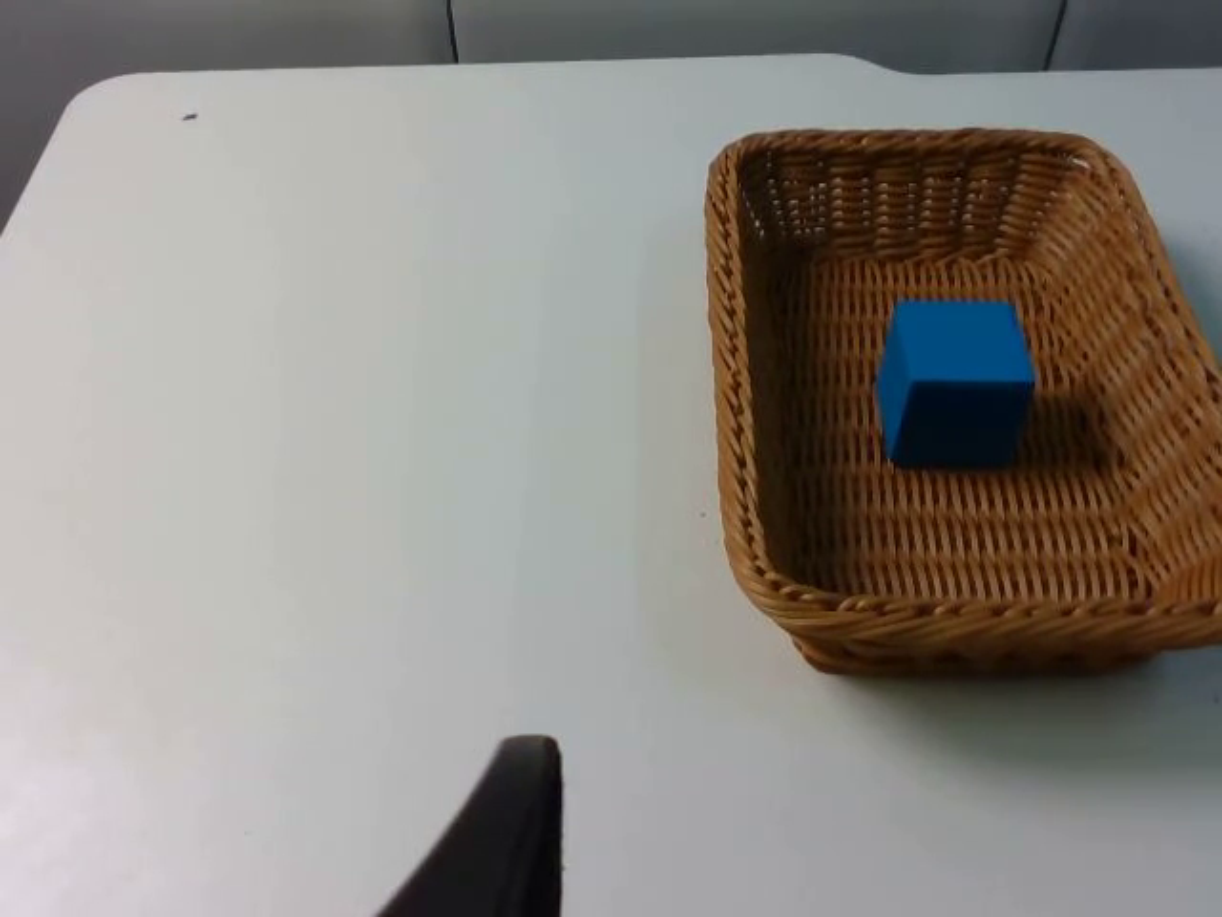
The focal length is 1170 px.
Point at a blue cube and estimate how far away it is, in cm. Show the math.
Position in the image: (957, 377)
Edges: (955, 302), (955, 467)
Size in the image = 467 - 302 = 165 px
Physical size ≈ 6.9 cm
Depth = focal length · physical size / size in the image = 1170 · 6.9 / 165 = 48.9 cm
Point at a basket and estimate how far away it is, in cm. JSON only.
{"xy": [1075, 558], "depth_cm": 47.2}
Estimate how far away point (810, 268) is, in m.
0.601
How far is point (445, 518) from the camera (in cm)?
50.9
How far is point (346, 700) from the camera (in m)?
0.450
